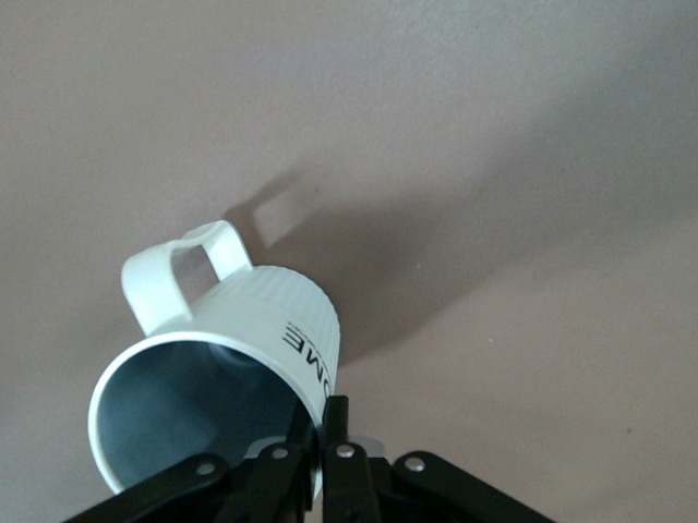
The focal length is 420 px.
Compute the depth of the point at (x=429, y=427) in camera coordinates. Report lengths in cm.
25.6 centimetres

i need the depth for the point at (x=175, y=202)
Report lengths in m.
0.224 metres

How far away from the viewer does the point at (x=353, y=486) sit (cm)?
9.6 centimetres

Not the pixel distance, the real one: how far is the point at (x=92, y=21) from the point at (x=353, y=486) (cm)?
23.4 centimetres

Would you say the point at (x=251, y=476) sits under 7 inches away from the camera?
yes

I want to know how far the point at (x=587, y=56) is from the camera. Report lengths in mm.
190 millimetres

